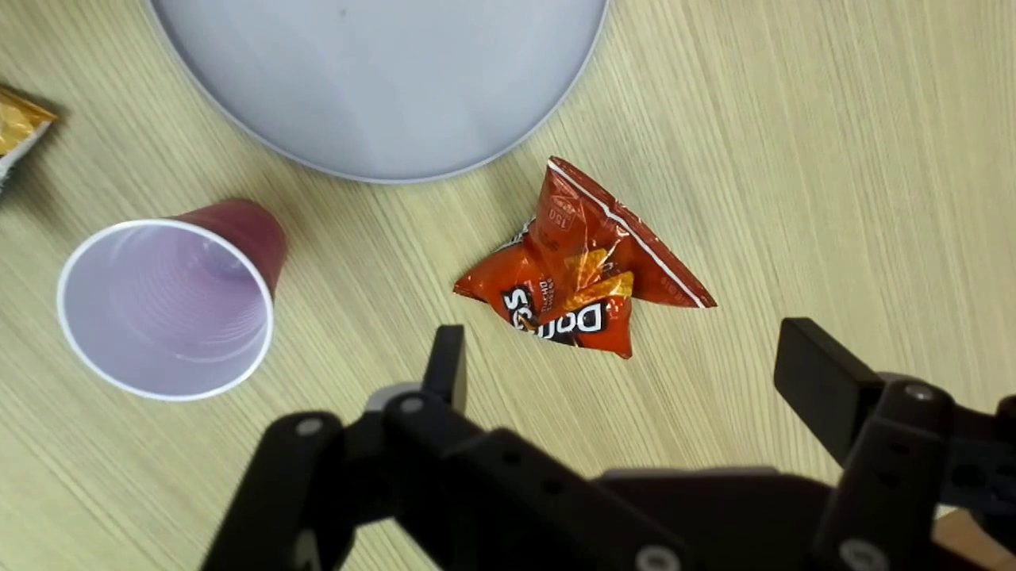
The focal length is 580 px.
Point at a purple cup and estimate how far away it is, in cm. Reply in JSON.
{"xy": [167, 309], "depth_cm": 30.7}
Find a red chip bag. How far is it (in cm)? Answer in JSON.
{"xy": [584, 277], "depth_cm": 32.1}
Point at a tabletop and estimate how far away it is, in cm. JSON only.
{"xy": [794, 159], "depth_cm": 41.4}
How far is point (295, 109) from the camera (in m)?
0.351
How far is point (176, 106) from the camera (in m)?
0.344
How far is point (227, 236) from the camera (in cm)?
26.1
